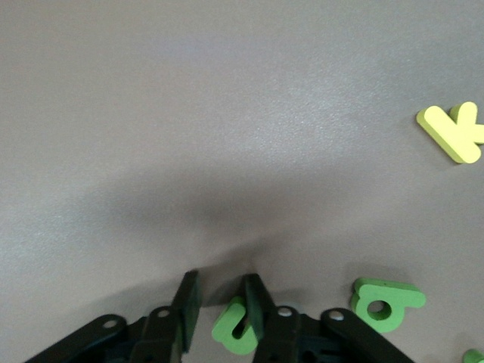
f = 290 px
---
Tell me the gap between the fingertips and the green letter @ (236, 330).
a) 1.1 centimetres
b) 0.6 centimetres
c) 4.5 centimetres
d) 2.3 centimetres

d

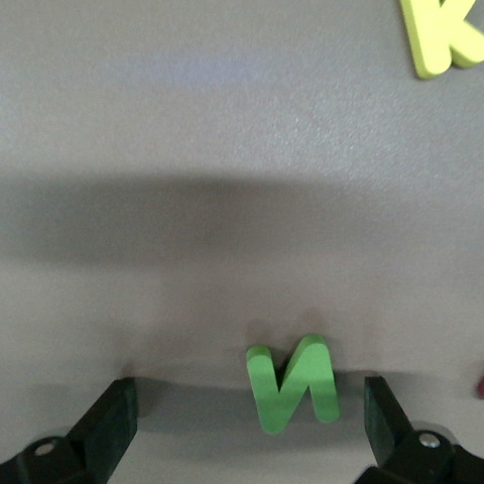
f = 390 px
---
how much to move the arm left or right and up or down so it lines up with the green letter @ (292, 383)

right by 1.6 centimetres, then up by 1.3 centimetres

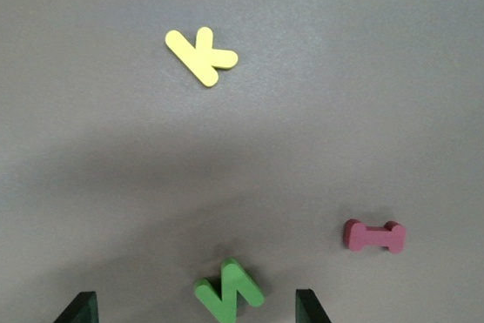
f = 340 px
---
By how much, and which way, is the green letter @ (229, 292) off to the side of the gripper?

right by 1.7 centimetres

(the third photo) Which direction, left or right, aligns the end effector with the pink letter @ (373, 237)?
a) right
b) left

a

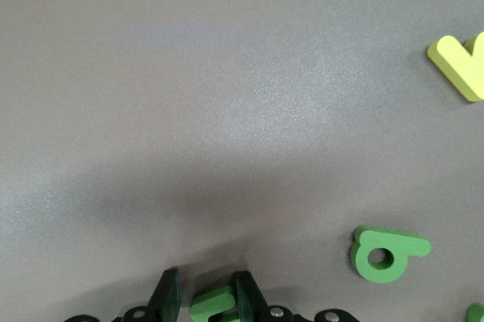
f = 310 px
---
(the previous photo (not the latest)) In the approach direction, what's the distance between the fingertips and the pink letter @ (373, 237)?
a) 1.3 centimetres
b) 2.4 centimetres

b

